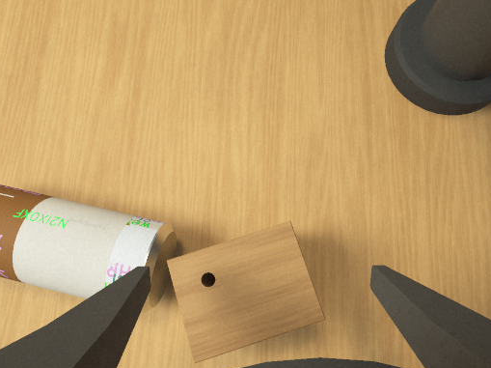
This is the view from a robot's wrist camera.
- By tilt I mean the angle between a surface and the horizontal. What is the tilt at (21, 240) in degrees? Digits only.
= 5
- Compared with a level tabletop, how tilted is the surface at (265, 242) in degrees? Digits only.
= 0
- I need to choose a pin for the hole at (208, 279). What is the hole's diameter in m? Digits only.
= 0.007
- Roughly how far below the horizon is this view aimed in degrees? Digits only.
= 75
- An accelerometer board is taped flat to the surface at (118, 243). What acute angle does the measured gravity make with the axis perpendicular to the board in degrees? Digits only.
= 17
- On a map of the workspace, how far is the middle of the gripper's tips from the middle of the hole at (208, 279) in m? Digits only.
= 0.025
